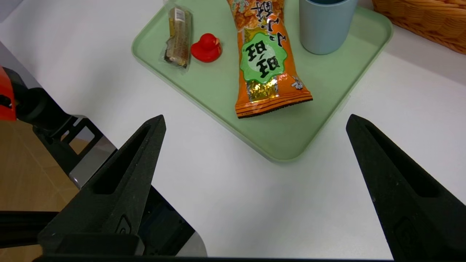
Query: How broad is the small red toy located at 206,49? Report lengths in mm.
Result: It measures about 47 mm.
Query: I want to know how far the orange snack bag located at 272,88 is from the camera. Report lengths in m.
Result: The depth is 0.328 m.
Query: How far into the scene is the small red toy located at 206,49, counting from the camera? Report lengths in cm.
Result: Roughly 38.3 cm.
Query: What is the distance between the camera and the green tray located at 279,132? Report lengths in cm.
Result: 34.0 cm.
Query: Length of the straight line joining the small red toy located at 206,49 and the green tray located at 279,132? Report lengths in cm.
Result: Somewhere around 17.9 cm.
